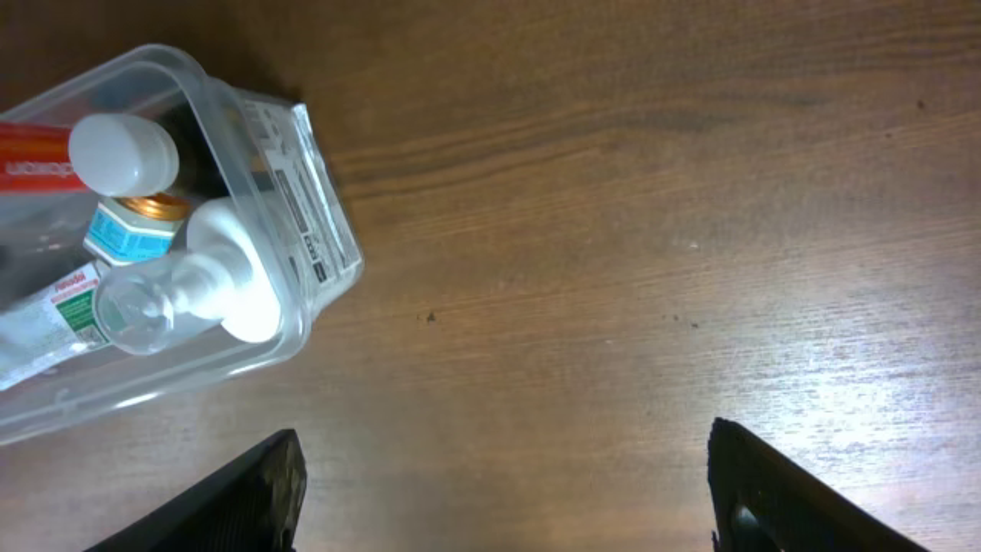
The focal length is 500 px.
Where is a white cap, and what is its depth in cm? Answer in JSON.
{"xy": [124, 158], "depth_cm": 18.0}
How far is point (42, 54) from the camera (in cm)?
30.1
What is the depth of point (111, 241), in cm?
27.4
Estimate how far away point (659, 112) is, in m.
0.25
